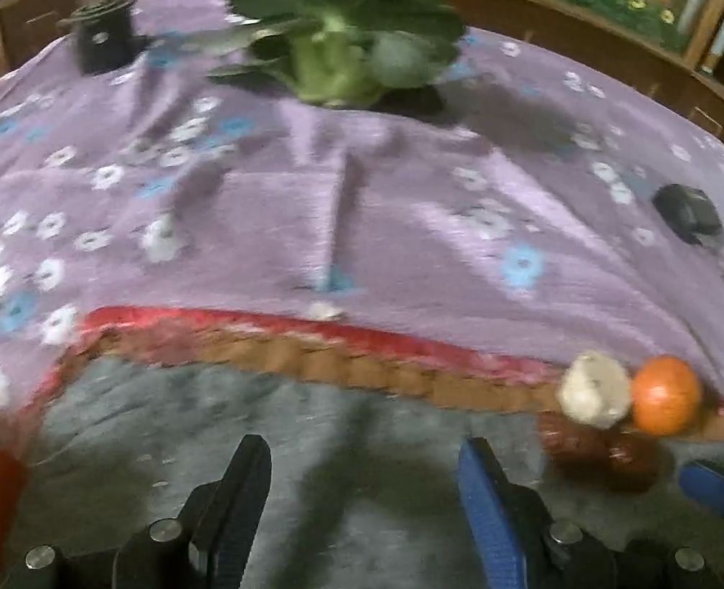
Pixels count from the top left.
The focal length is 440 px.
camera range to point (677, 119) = 424 millimetres
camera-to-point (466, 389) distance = 157 millimetres
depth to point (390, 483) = 137 millimetres
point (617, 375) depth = 152 millimetres
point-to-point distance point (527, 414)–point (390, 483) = 60 millimetres
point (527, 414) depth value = 156 millimetres
